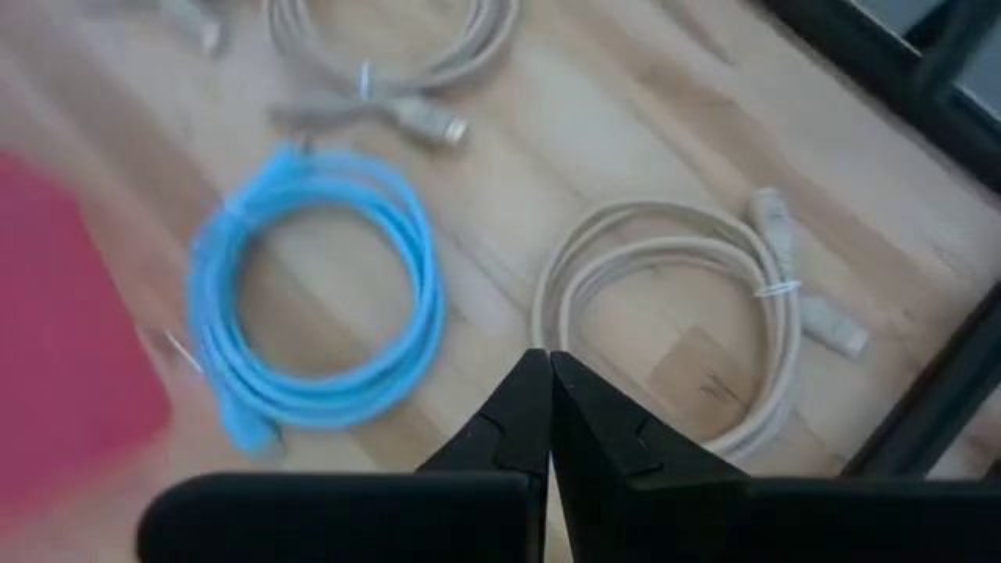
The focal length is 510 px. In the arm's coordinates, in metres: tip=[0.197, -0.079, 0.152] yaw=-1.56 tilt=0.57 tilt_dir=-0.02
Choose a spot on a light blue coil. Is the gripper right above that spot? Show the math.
Light blue coil: pixel (269, 398)
Spot straight below the gripper: (513, 382)
Error right in the image ~ -0.122 m
Error up in the image ~ -0.010 m
Image right, in the arm's axes = (cos(yaw), sin(yaw)) = (cos(-1.56), sin(-1.56)) = (0.011, -1.000)
Image up, in the arm's axes = (-sin(yaw), cos(yaw)) = (1.000, 0.011)
Move = error right * image right + error up * image up = -0.122 * (0.011, -1.000) + (-0.010) * (1.000, 0.011) = (-0.011, 0.122) m
Target = tip + move = (0.197, -0.079) + (-0.011, 0.122) = (0.186, 0.043) m
Distance to move = sqrt((-0.011)**2 + 0.122**2) = 0.122 m
Lined up (within 0.02 m)? 0.122 >= 0.02, so no
